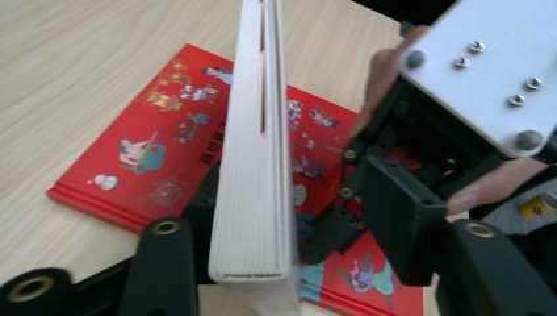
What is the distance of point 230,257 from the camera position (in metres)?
0.066

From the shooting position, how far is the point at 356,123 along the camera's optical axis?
0.176 metres

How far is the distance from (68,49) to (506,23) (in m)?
0.307

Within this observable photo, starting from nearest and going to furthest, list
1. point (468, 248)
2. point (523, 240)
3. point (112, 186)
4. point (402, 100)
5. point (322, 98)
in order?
point (468, 248)
point (402, 100)
point (112, 186)
point (322, 98)
point (523, 240)

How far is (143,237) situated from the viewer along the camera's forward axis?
0.209ft

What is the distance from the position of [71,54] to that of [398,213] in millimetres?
289

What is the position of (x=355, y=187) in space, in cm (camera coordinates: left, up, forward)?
(-4.4, -1.7, 16.4)

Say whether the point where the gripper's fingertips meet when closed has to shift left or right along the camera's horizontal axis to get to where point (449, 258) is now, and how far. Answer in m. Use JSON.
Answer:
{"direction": "right", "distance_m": 0.031}

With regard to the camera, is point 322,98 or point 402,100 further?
point 322,98

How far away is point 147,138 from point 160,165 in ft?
0.079

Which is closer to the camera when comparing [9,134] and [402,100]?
[402,100]

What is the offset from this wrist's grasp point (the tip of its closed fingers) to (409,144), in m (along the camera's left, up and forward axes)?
(-0.065, 0.015, 0.048)

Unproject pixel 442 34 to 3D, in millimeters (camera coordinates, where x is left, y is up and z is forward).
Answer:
(-65, 49, 113)

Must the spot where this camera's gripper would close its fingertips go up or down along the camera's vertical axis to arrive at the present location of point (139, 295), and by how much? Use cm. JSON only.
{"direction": "down", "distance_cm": 1.6}

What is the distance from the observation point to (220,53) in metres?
0.293

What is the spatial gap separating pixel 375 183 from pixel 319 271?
0.110 meters

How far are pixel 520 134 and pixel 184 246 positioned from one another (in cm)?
12.1

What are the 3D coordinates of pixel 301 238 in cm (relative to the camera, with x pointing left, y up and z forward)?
(-1.5, -5.3, 18.7)

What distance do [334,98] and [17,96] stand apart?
10.46 inches

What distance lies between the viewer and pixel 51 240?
6.46 inches

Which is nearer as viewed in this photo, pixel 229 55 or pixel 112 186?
pixel 112 186

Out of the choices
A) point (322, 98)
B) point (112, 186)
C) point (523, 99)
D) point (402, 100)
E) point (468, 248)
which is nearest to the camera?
point (468, 248)

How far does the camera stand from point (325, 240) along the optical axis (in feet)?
0.540

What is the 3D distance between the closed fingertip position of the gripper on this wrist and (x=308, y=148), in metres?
0.125

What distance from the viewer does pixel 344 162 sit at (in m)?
0.172

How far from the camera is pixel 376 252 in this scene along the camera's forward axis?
0.199 m

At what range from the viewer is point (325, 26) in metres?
0.369
